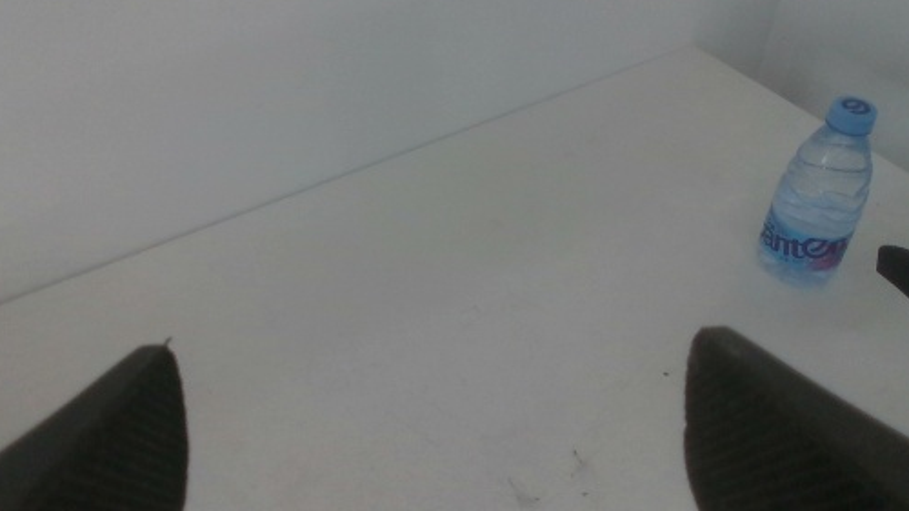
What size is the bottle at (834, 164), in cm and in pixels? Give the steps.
True size ~ 15.7 cm
Edges: (784, 281), (862, 101)
Size in pixels = sqrt((862 - 784)**2 + (281 - 101)**2) = 196 px
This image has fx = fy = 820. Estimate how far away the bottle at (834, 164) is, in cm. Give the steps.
Depth = focal length * true size / size in pixels = 820 * 15.7 / 196 = 65.7 cm
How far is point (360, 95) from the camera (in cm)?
75.3
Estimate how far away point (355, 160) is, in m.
0.801
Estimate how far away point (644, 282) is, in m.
0.688
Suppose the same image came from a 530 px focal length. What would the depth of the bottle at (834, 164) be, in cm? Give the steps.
Depth = focal length * true size / size in pixels = 530 * 15.7 / 196 = 42.5 cm
